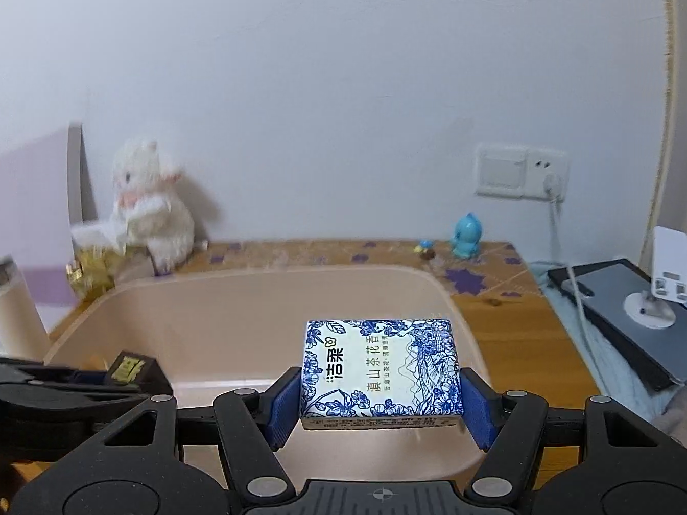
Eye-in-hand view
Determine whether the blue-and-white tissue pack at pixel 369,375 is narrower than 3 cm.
Nope
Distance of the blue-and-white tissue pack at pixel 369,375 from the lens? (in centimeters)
The camera is 13.1 cm from the blue-and-white tissue pack at pixel 369,375.
